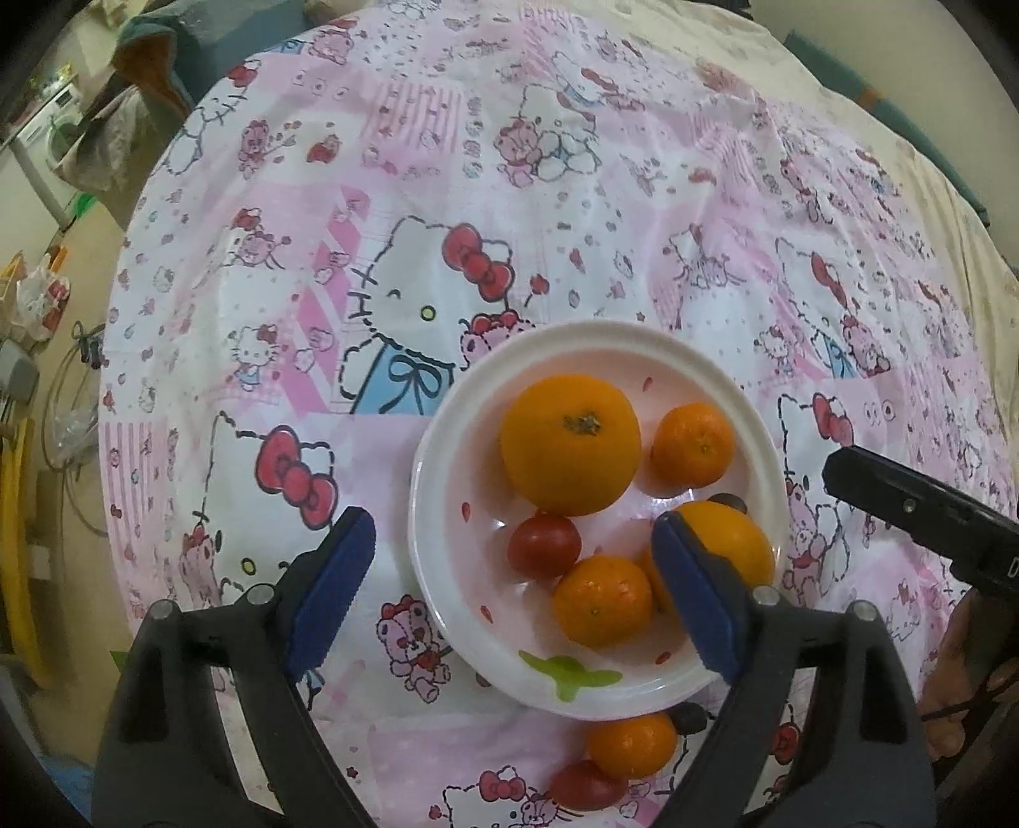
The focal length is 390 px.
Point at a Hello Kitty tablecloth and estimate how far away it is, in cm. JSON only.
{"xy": [573, 190], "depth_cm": 24.1}
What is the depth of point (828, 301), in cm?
25.2
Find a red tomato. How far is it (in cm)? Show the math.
Position in the image: (545, 544)
Edges: (513, 570), (575, 525)
Apparent size = √((575 - 513)² + (570 - 525)²) = 77 px
True size ≈ 3.3 cm
Distance = focal length · true size / apparent size = 390 · 3.3 / 77 = 16.7 cm
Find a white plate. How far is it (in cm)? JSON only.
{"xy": [440, 528], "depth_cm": 15.9}
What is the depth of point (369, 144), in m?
0.238
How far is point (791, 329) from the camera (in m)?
0.234
